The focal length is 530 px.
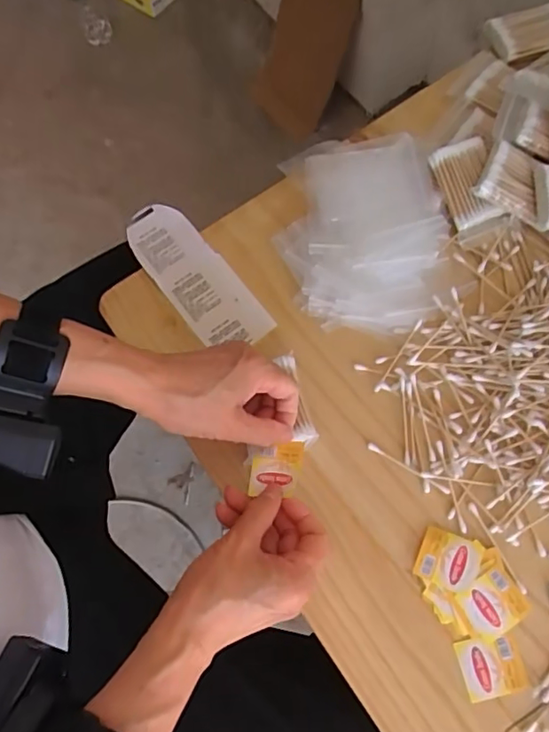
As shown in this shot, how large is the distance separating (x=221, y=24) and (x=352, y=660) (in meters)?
1.275

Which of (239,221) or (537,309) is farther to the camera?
(239,221)

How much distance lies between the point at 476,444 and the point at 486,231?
0.189 m

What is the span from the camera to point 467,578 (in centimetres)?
37.0

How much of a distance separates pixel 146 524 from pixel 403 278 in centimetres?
63.8

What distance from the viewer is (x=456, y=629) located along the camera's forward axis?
36.4 centimetres

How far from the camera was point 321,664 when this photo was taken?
1.364 feet

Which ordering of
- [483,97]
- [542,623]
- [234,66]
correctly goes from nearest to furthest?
[542,623]
[483,97]
[234,66]

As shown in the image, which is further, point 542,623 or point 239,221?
point 239,221

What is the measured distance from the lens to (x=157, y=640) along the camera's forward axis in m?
0.294

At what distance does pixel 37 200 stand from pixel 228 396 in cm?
93.2

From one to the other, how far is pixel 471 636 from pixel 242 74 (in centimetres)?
110.9

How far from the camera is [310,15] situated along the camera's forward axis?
3.122 feet

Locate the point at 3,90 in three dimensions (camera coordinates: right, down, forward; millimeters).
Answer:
(-582, -592, 1190)

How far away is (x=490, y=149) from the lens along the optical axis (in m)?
0.451

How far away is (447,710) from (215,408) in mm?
260

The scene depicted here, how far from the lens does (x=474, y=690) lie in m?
0.352

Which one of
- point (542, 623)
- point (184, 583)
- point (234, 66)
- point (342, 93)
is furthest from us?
point (234, 66)

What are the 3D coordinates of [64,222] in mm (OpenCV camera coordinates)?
(-419, -285, 1089)

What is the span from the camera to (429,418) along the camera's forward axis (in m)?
0.418

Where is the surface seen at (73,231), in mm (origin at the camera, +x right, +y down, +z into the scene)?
(-403, -269, 1092)

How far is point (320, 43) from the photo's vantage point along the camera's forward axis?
0.975 metres

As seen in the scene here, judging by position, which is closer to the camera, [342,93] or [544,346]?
[544,346]
